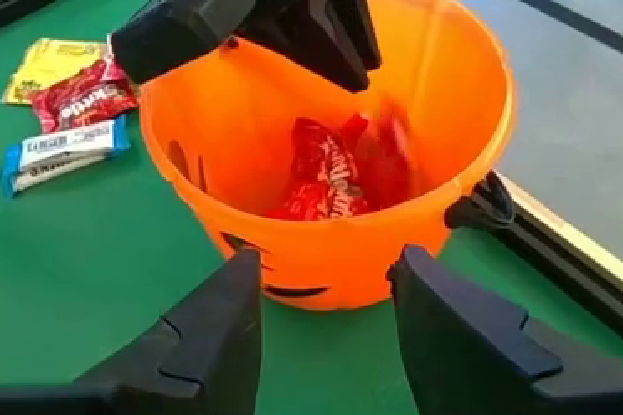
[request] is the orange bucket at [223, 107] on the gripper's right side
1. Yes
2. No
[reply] 2
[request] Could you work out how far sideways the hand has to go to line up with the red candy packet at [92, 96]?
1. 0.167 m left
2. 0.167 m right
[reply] 1
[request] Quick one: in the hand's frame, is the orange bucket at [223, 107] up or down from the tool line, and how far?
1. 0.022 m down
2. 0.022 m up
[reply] 1
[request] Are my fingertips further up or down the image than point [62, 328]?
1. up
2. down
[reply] 1
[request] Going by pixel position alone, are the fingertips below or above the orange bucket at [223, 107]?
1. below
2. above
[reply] 1
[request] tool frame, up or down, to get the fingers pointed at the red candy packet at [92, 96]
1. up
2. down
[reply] 2
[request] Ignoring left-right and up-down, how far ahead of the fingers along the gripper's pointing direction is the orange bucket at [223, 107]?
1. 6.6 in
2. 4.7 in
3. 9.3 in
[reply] 3
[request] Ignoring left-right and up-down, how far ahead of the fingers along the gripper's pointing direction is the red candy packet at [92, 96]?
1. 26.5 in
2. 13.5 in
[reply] 2
